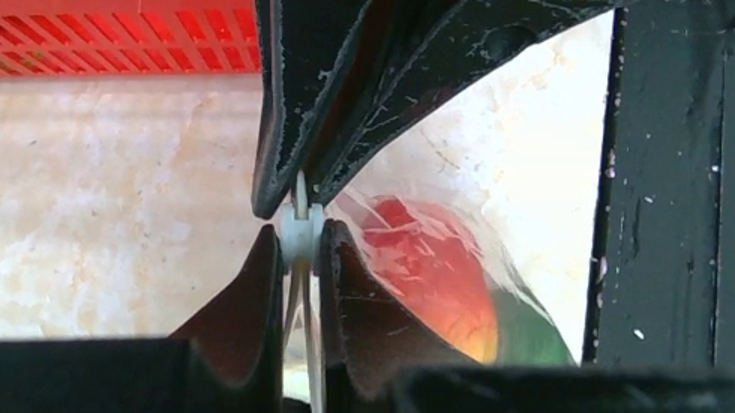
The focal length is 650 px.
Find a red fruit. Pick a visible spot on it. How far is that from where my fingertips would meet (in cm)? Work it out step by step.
Where the fingertips would meet: pixel (309, 230), depth ≈ 14.9 cm
Red fruit: pixel (423, 257), depth ≈ 25.9 cm
Ahead = object depth − fingertip depth = 25.9 − 14.9 = 11.0 cm
Right of the fingertips ≈ 4.6 cm
Down from the fingertips ≈ 2.5 cm
Total distance = √(ahead² + right² + down²) = √(11.0² + 4.6² + 2.5²) = 12.2 cm
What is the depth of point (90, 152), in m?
0.426
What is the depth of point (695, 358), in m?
0.350
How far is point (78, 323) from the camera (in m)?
0.393
